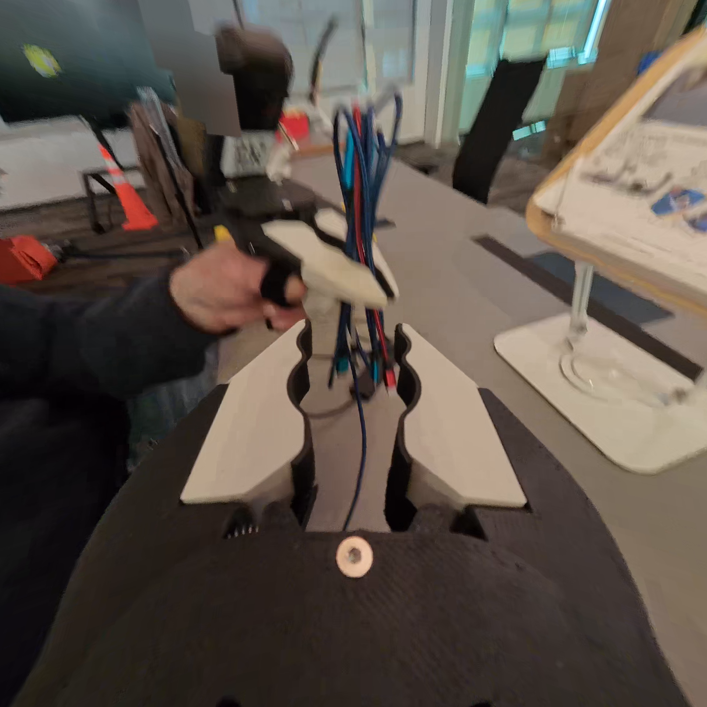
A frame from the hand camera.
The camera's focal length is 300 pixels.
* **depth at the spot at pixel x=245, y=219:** 198 millimetres.
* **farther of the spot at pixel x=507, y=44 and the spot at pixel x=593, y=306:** The spot at pixel x=507, y=44.
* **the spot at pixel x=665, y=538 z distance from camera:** 255 millimetres.
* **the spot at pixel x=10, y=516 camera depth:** 228 millimetres.
